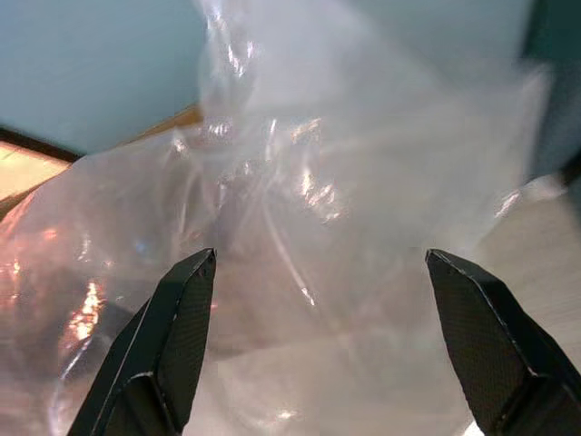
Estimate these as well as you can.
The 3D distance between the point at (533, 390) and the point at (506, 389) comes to 0.7 cm.
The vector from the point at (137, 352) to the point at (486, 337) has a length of 7.3 cm.
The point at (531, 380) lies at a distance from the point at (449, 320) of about 3.2 cm.
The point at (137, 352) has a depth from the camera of 7.0 cm.
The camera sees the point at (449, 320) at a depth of 9.8 cm.
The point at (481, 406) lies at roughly 8.2 cm from the camera.
